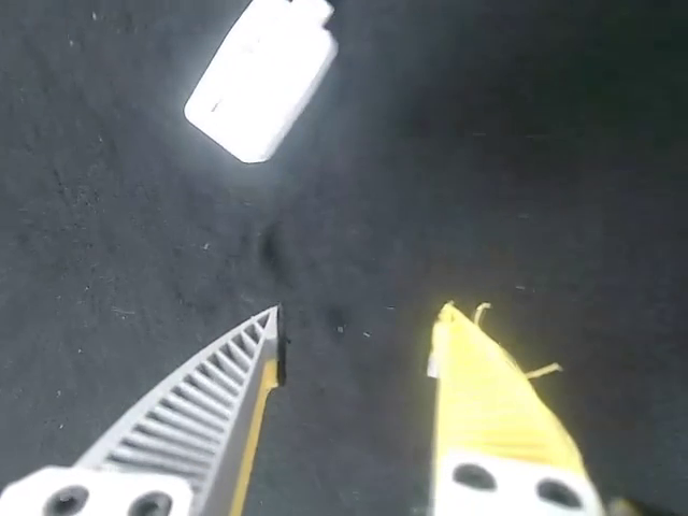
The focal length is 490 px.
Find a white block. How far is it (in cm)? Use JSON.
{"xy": [260, 79], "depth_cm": 14.9}
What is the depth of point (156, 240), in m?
0.201
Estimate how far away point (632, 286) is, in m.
0.174
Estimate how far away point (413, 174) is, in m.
0.176
